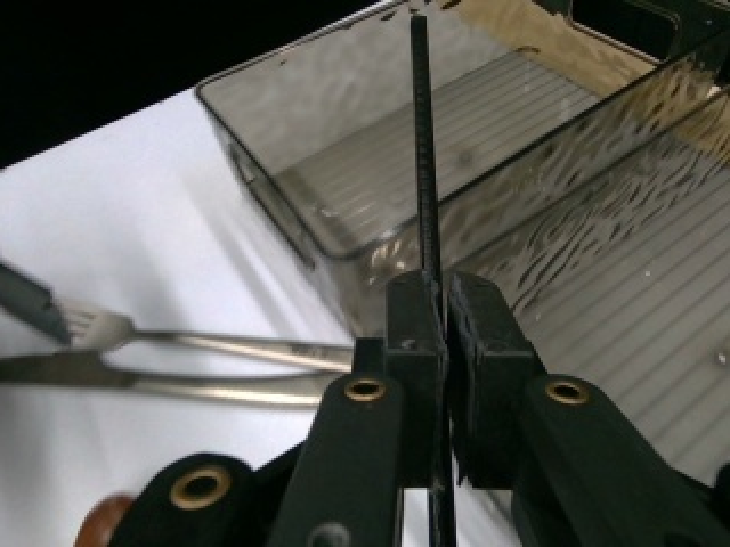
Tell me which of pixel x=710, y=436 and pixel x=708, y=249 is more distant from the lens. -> Pixel x=708, y=249 is further away.
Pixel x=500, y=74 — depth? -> The camera is 367 mm from pixel x=500, y=74.
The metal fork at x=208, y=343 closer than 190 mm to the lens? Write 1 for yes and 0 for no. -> 0
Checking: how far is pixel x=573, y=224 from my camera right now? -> Roughly 211 mm from the viewpoint.
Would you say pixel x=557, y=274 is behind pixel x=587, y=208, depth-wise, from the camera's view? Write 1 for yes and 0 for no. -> 1
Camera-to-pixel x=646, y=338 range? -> About 228 mm from the camera.
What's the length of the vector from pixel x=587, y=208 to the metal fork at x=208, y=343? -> The distance is about 195 mm.
